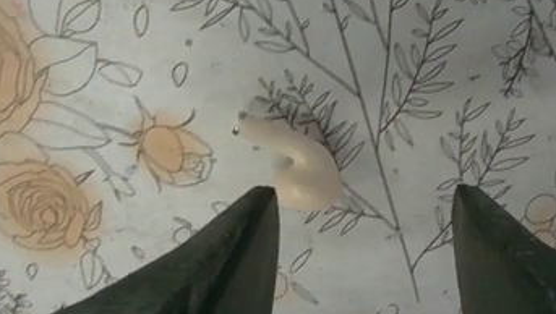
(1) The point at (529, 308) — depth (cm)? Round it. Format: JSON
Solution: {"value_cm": 8}
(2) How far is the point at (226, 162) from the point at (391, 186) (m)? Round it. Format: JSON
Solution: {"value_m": 0.04}
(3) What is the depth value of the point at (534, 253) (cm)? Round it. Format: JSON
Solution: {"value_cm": 10}
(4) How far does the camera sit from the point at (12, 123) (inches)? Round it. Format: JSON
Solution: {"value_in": 7}
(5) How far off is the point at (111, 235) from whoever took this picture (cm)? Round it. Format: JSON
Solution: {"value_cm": 20}
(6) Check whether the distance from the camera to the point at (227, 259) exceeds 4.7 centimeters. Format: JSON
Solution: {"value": true}
